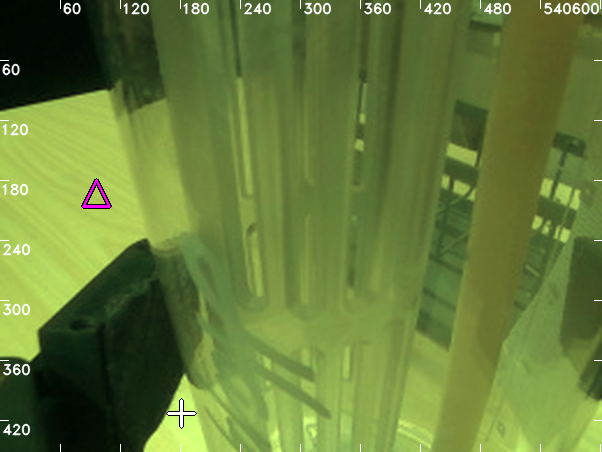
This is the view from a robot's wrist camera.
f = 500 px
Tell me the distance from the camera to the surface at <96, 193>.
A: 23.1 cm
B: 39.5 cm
B
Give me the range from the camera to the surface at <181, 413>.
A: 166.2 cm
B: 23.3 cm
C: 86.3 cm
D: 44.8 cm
B
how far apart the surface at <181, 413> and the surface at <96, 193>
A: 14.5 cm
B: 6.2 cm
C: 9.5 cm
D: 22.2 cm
D
